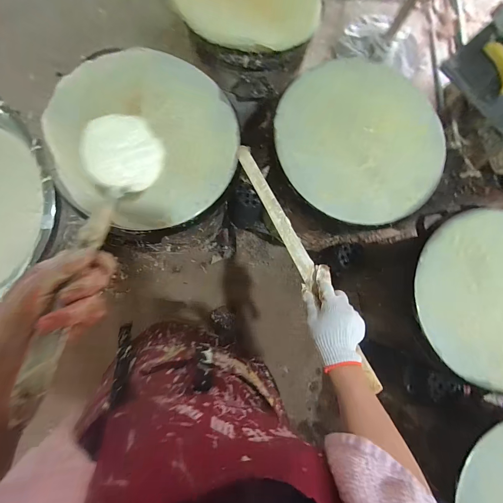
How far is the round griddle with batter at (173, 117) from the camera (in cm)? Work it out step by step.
Endpoints: (42, 135), (239, 135)
Actual span ≈ 41.2 cm
Span in pixels = 239 - 42 = 197 px
Focal length ≈ 290 px
Depth = focal length × actual span / span in pixels = 290 × 41.2 / 197 = 60.6 cm
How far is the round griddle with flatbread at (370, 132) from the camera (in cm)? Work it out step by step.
Endpoints: (274, 142), (446, 142)
Actual span ≈ 38.6 cm
Span in pixels = 446 - 274 = 172 px
Depth = focal length × actual span / span in pixels = 290 × 38.6 / 172 = 65.1 cm
